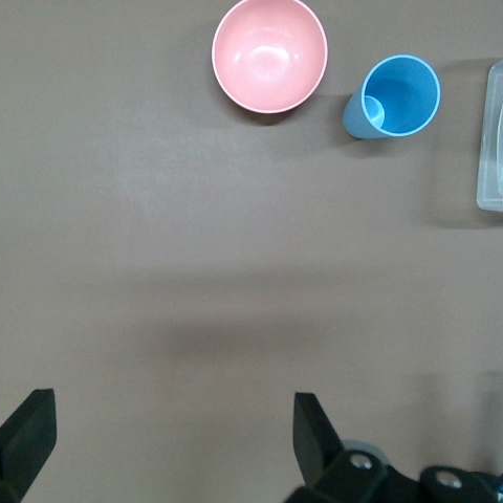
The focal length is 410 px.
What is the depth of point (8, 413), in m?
0.587
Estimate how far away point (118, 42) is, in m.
0.525
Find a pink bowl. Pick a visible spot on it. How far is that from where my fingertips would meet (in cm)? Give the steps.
Where the fingertips would meet: pixel (178, 400), depth ≈ 16.4 cm
Pink bowl: pixel (270, 55), depth ≈ 51.2 cm
Ahead = object depth - fingertip depth = 51.2 - 16.4 = 34.8 cm
Right of the fingertips ≈ 9.5 cm
Down from the fingertips ≈ -31.2 cm
Total distance = √(ahead² + right² + down²) = √(34.8² + 9.5² + (-31.2)²) = 47.7 cm
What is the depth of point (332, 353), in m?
0.570
